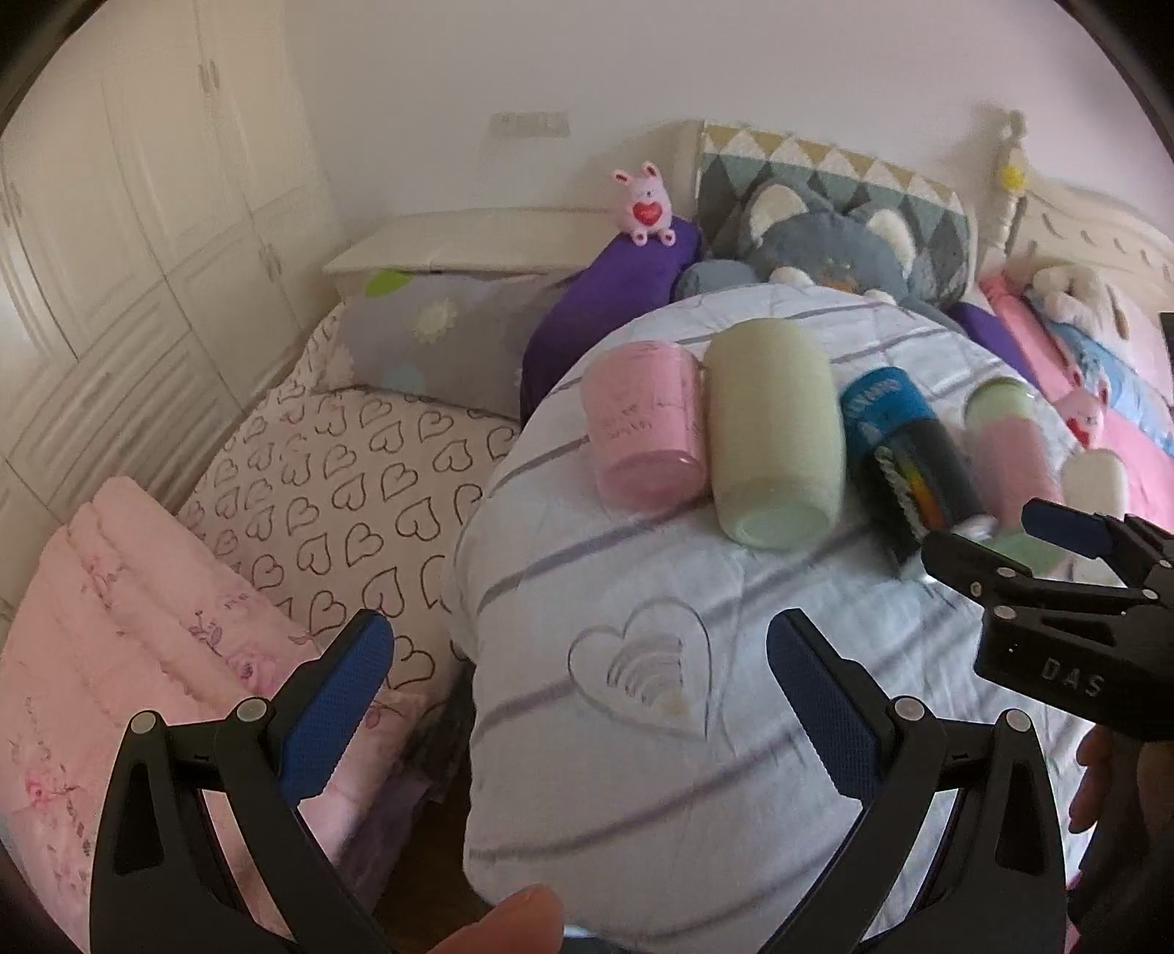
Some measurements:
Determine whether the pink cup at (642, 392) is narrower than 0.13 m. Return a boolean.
true
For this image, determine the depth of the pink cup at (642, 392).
0.213 m
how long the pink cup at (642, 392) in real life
0.086 m
